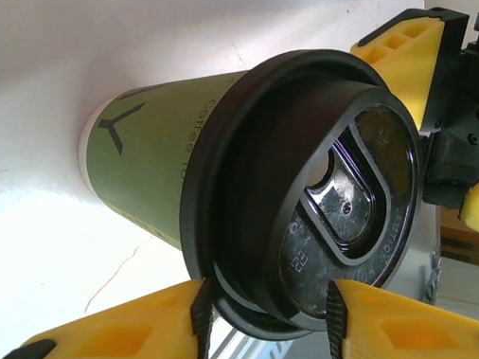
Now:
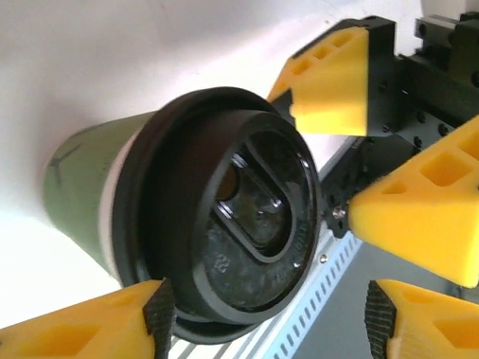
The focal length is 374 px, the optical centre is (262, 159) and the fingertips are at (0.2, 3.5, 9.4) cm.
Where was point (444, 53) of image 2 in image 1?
out of view
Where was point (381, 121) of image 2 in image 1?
[435, 117]
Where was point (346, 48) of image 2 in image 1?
[422, 39]
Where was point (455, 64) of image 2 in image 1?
out of view
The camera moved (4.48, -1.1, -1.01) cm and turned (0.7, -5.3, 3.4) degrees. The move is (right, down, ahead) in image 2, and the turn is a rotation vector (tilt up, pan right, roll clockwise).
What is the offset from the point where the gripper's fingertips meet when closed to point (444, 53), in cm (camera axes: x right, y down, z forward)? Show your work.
In image 1: out of view, so can't triangulate
Estimated depth: about 17.4 cm
Right of the camera = (x - centre x) * depth / focal length = (444 - 262) * 17.4 / 374 = 8.5 cm
Down from the camera = (y - centre y) * depth / focal length = (53 - 159) * 17.4 / 374 = -4.9 cm
From the fingertips = (right, down, depth) - fingertips = (8.5, -4.9, 17.4) - (0.2, 3.5, 9.4) = (8.3, -8.4, 8.0) cm
Between the fingers? no
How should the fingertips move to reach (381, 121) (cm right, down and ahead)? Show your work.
In image 1: (435, 117)
Lens distortion: small
Without the rotation = (435, 117) rotated by (-0.7, 5.3, -3.4) degrees = (476, 108)
Shift in x = 476 - 381 = 95 px
Pixels from centre = 476 - 262 = 214 px
Depth = (focal length * move right - pixels from centre * move ahead) / shift = (374 * 4.48 - 214 * (-1.01)) / 95 = (1675.52 - (-216.14)) / 95 = 1891.66 / 95 = 19.9 cm
Right of the camera = (x - centre x) * depth / focal length = (381 - 262) * 19.9 / 374 = 6.3 cm
Down from the camera = (y - centre y) * depth / focal length = (121 - 159) * 19.9 / 374 = -2.0 cm
From the fingertips = (right, down, depth) - fingertips = (6.3, -2.0, 19.9) - (0.2, 3.5, 9.4) = (6.1, -5.5, 10.5) cm
Between the fingers? no
